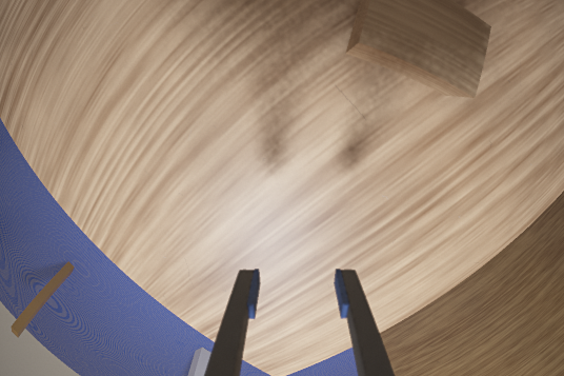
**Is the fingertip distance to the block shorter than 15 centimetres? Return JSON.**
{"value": true}

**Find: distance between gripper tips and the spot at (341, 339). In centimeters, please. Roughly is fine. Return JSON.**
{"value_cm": 13}

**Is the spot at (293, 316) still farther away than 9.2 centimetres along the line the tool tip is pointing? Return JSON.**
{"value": false}

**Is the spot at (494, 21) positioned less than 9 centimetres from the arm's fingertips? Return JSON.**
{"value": false}

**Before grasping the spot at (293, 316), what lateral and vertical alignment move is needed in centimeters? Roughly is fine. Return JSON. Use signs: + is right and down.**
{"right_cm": 0, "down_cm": 8}

